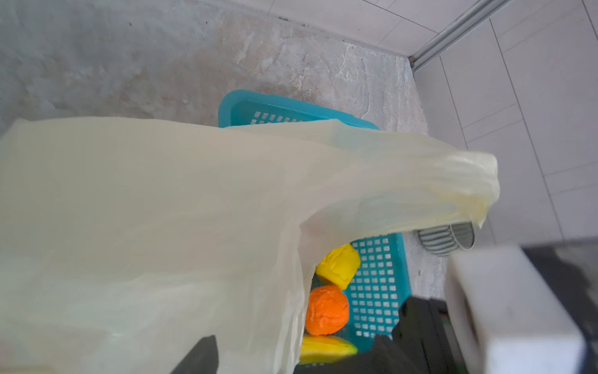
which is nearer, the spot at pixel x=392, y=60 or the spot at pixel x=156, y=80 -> the spot at pixel x=156, y=80
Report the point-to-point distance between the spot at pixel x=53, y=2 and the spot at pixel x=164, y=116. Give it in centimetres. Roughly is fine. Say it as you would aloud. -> sixteen centimetres
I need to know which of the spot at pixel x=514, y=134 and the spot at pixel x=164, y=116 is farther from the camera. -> the spot at pixel x=514, y=134
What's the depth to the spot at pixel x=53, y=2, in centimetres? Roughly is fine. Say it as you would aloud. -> thirty-one centimetres
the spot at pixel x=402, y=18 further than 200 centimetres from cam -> no
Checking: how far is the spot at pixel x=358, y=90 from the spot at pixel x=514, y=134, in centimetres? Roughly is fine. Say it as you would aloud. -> forty centimetres
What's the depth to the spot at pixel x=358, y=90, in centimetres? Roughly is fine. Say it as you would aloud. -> fifty-seven centimetres
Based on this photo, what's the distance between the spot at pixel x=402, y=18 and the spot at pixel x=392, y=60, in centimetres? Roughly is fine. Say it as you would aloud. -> eight centimetres
